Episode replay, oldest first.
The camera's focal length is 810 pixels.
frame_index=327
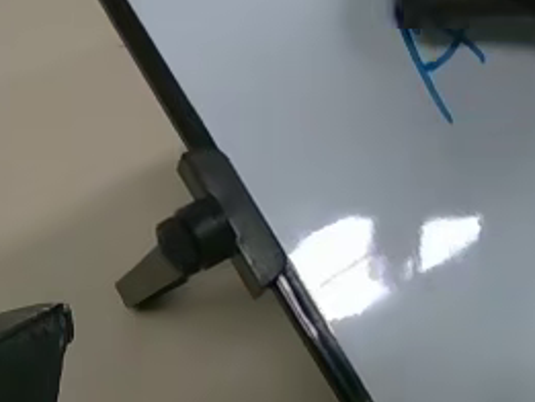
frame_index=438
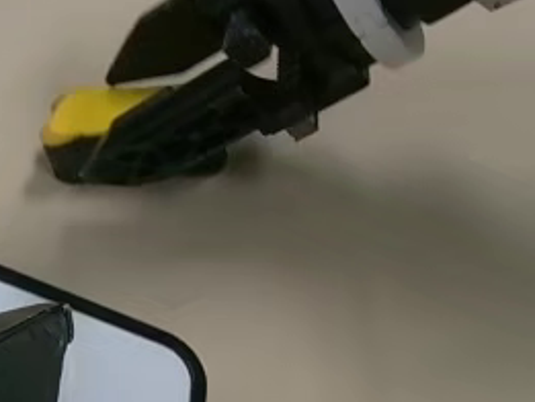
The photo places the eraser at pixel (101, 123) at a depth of 33 cm.
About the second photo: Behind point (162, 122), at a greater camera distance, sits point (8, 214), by 5 cm.
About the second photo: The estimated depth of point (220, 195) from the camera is 34 cm.
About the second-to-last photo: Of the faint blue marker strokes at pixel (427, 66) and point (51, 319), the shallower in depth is point (51, 319).
